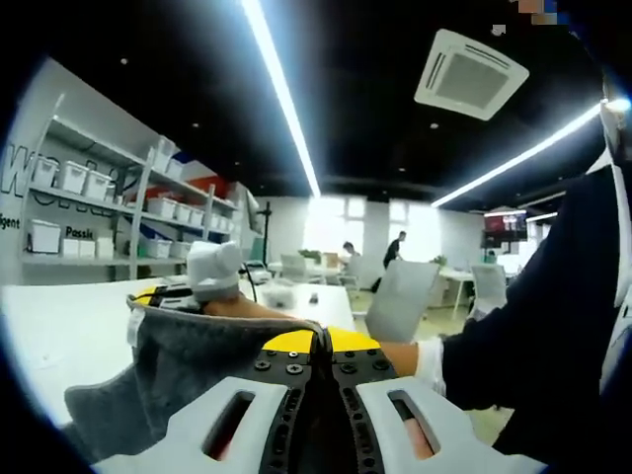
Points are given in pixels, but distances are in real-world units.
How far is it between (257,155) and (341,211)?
2847mm

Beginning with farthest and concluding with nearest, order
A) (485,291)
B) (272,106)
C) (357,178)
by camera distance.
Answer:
(357,178)
(272,106)
(485,291)

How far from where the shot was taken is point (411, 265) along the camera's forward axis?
3.056 ft

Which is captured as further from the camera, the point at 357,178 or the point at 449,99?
the point at 357,178

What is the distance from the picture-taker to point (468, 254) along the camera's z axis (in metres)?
5.066

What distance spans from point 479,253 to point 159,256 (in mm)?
7553

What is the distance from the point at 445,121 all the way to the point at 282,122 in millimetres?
2281

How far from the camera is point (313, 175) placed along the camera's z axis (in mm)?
4316

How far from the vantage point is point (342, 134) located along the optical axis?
294.5 centimetres

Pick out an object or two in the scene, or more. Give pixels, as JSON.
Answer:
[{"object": "white table", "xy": [59, 336]}, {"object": "towel", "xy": [168, 370]}]

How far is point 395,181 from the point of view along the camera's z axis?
14.750 feet

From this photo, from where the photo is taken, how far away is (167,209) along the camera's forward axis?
88.00 inches

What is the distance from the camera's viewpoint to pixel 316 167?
13.682ft

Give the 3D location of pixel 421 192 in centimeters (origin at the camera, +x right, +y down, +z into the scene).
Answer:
(258.5, -112.9, 487.4)

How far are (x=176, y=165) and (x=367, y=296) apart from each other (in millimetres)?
4589

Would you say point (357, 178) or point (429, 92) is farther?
point (357, 178)

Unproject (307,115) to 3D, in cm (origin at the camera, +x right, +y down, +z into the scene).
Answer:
(-17.6, -164.6, 251.7)

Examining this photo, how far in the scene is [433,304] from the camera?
3765 mm
